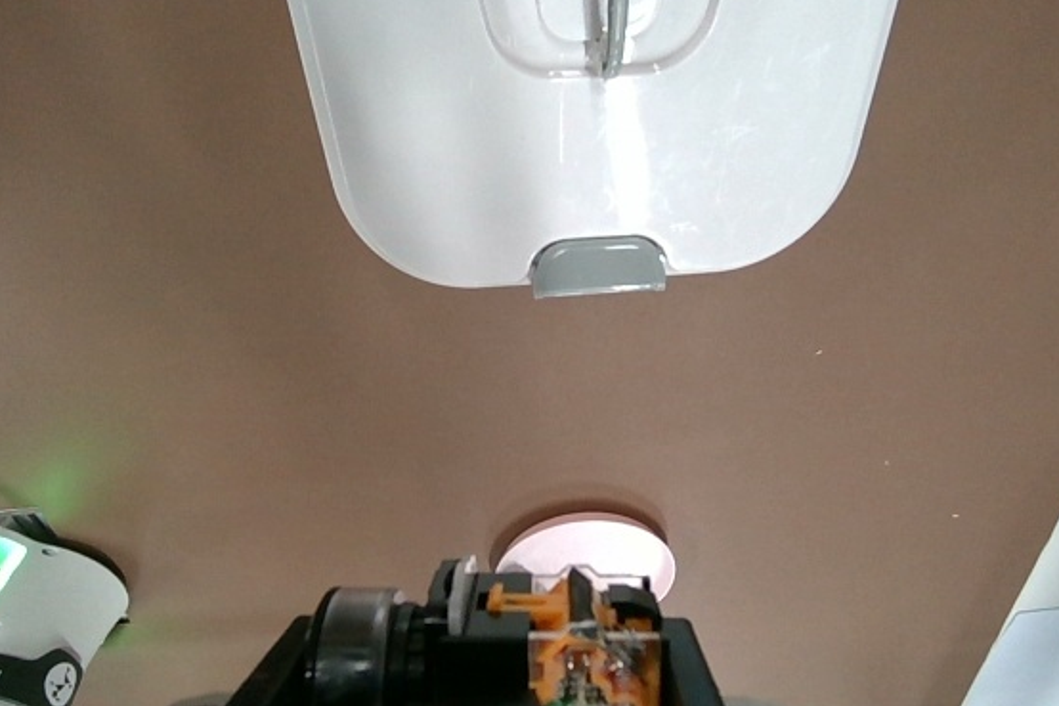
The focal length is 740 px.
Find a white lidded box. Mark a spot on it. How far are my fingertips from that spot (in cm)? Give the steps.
Where the fingertips would meet: at (491, 673), depth: about 16.4 cm
White lidded box: at (496, 115), depth: about 30.3 cm
Forward = object depth - fingertip depth = 30.3 - 16.4 = 13.9 cm
Right of the fingertips: about -0.7 cm
Down from the fingertips: about -17.6 cm
Straight-line distance = sqrt(forward^2 + right^2 + down^2) = sqrt(13.9^2 + (-0.7)^2 + (-17.6)^2) = 22.4 cm
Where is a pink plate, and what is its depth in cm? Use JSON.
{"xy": [589, 550], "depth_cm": 71.5}
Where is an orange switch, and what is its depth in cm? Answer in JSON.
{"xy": [578, 699], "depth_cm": 12.9}
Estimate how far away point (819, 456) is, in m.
0.674
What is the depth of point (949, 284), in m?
0.558
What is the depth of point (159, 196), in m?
0.477
